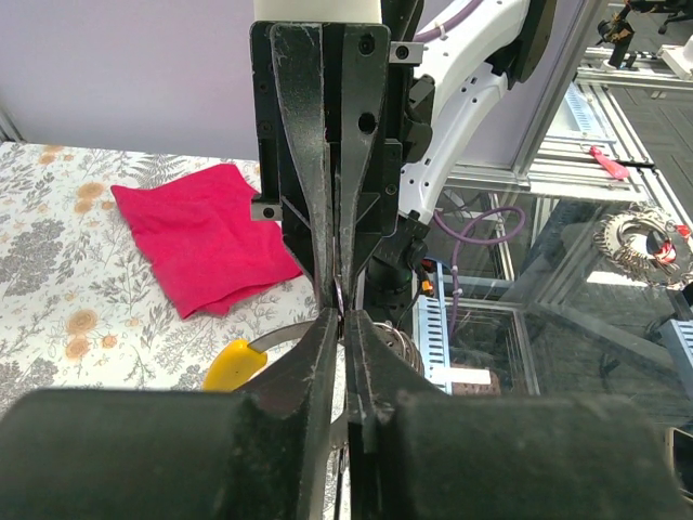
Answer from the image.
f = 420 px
Q: Estimate the distance between the camera and point <216, 234>. Measure in mm. Answer in JSON.
A: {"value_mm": 643}
Q: closer one? point <466, 399> / point <112, 158>
Answer in JSON.
A: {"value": "point <466, 399>"}
Q: Point <559, 65> or point <548, 206>, farther from camera? Answer in JSON.
A: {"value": "point <548, 206>"}
Q: Could you tell me how far apart point <580, 150> and point <559, 65> really are (mm)? Answer in JSON.
A: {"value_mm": 284}
